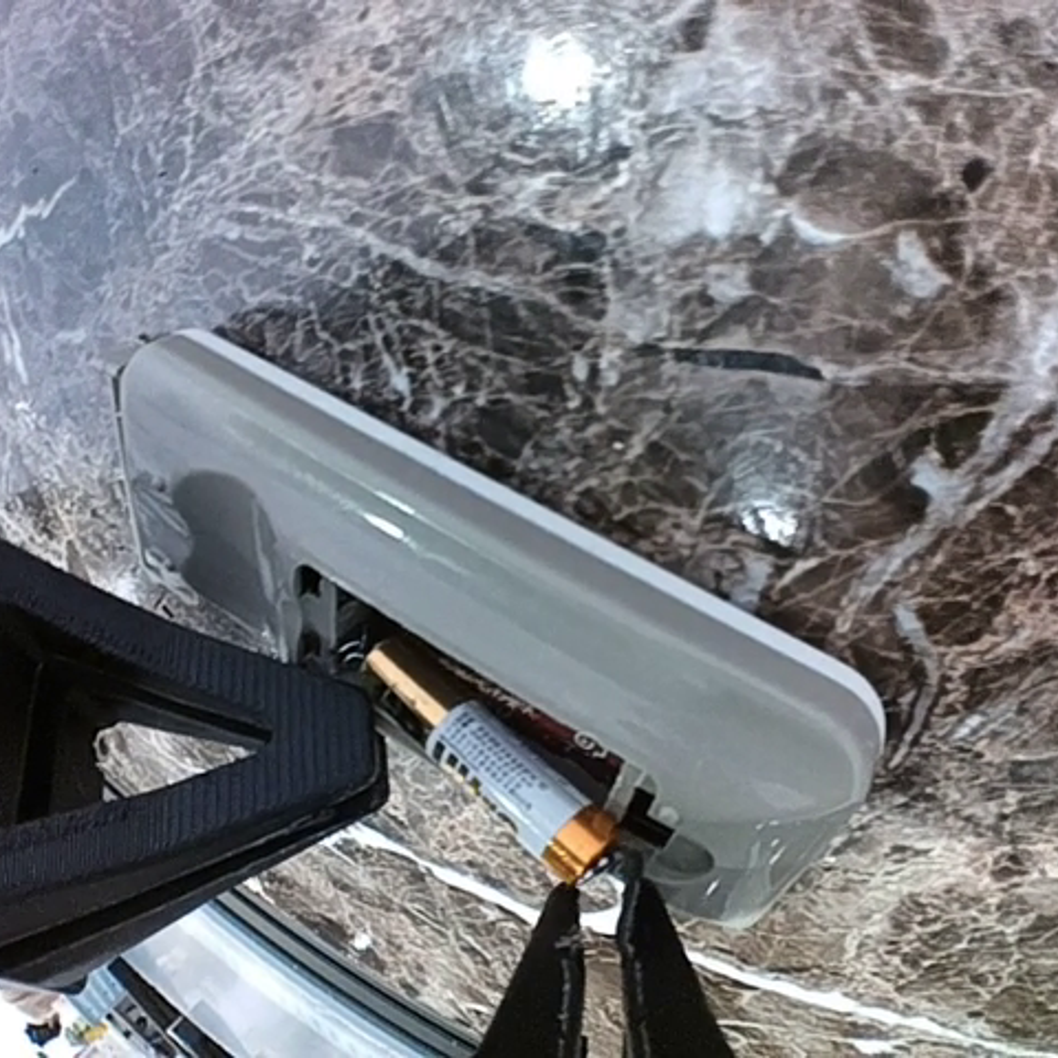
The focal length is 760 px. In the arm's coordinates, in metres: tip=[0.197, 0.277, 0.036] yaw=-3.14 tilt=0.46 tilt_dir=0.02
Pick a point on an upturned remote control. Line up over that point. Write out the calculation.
Upturned remote control: at (554, 596)
Going straight down, the gripper lands at: (674, 792)
Offset right in the image ≈ -0.010 m
Offset up in the image ≈ 0.044 m
Image right, in the arm's axes = (cos(yaw), sin(yaw)) = (cos(-3.14), sin(-3.14)) = (-1.000, -0.002)
Image up, in the arm's axes = (-sin(yaw), cos(yaw)) = (0.002, -1.000)
Move = offset right × image right + offset up × image up = -0.010 × (-1.000, -0.002) + 0.044 × (0.002, -1.000) = (0.010, -0.044) m
Goal = tip + move = (0.197, 0.277) + (0.010, -0.044) = (0.207, 0.233) m
Distance to move = √(0.010² + (-0.044)²) = 0.045 m
Lined up before moving (within 0.02 m)? 0.045 ≥ 0.02, so no
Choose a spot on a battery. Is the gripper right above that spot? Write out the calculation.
Battery: at (486, 763)
Going straight down, the gripper lands at: (674, 792)
Offset right in the image ≈ -0.018 m
Offset up in the image ≈ 0.019 m
Image right, in the arm's axes = (cos(yaw), sin(yaw)) = (cos(-3.14), sin(-3.14)) = (-1.000, -0.002)
Image up, in the arm's axes = (-sin(yaw), cos(yaw)) = (0.002, -1.000)
Move = offset right × image right + offset up × image up = -0.018 × (-1.000, -0.002) + 0.019 × (0.002, -1.000) = (0.018, -0.019) m
Goal = tip + move = (0.197, 0.277) + (0.018, -0.019) = (0.215, 0.258) m
Distance to move = √(0.018² + (-0.019)²) = 0.026 m
Lined up (within 0.02 m)? 0.026 ≥ 0.02, so no
